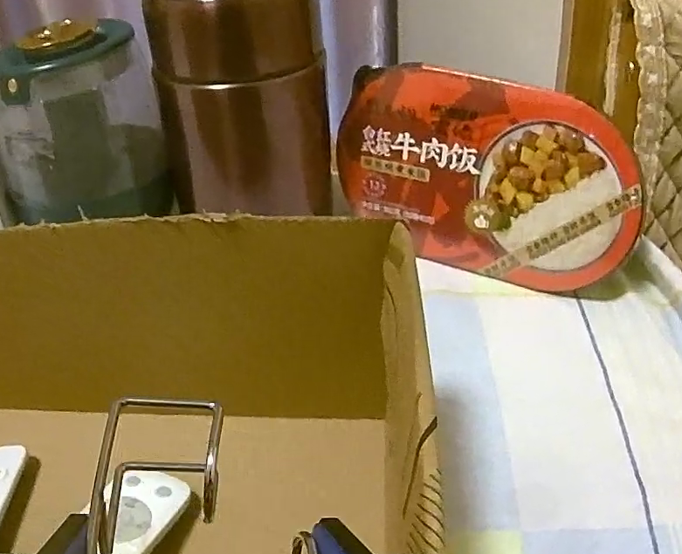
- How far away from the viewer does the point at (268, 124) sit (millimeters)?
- 393 mm
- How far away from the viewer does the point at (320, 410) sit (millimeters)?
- 337 mm
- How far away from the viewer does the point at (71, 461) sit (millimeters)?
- 316 mm
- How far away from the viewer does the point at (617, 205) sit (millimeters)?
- 382 mm
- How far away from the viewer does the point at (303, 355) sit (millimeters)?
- 311 mm
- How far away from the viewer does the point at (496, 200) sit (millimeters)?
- 415 mm
